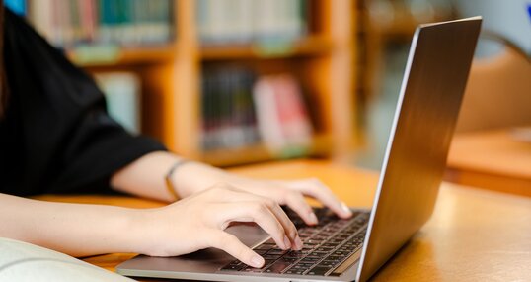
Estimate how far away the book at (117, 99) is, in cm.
259.0
